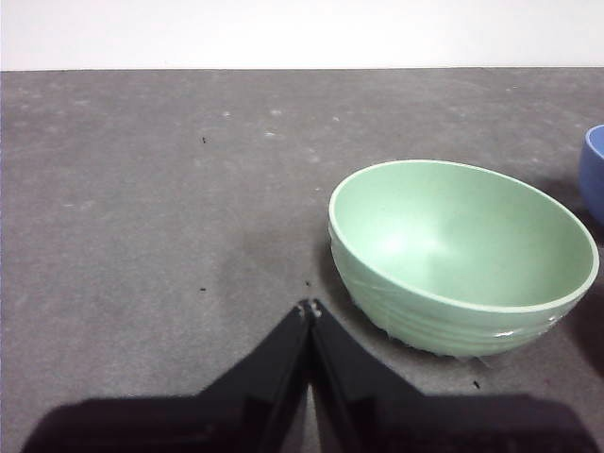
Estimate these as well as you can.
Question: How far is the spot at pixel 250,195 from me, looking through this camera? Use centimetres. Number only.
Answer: 40.6

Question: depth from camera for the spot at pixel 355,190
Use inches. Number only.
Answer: 11.5

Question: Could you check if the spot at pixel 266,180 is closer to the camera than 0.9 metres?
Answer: yes

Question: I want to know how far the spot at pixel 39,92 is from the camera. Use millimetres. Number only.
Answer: 604

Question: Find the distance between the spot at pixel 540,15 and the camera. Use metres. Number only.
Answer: 0.803

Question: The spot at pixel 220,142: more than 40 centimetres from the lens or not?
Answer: yes

